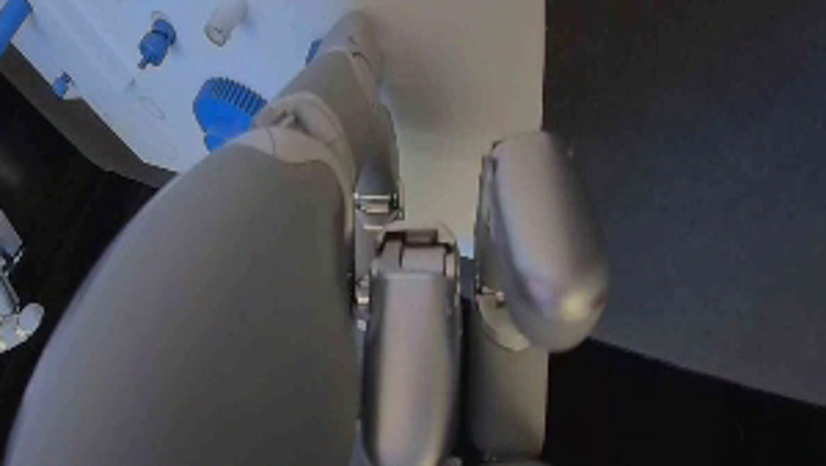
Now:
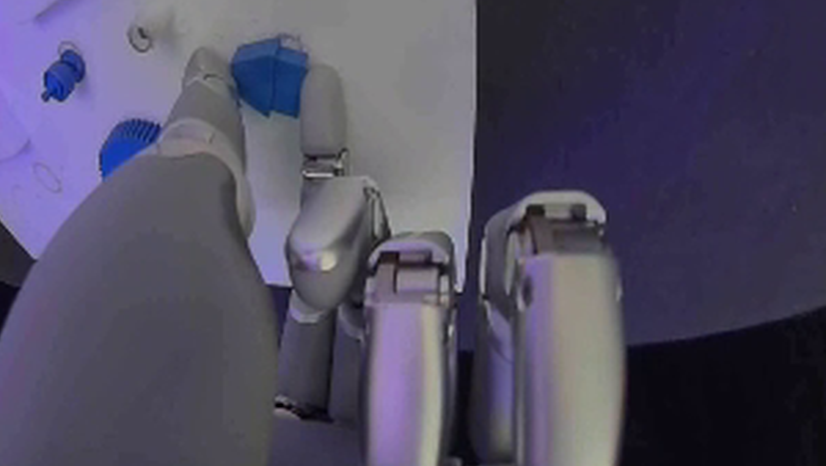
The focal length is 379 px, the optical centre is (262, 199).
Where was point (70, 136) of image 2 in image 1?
[168, 83]
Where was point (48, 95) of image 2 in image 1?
[144, 62]
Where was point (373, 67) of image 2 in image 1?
[437, 72]
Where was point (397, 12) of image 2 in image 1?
[460, 28]
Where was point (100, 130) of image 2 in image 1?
[193, 84]
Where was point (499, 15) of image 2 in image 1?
[571, 43]
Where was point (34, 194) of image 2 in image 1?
[143, 119]
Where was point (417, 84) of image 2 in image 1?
[481, 93]
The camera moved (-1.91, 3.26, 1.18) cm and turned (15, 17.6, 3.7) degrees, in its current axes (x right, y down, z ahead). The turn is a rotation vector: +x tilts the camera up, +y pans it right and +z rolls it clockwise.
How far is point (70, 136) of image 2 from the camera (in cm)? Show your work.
Same point in image 1: (168, 83)
Lens distortion: too large to triangulate
Depth by eye: about 18.9 cm
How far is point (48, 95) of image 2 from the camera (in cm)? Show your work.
Same point in image 1: (144, 62)
Lens distortion: too large to triangulate
Depth by eye: about 14.6 cm
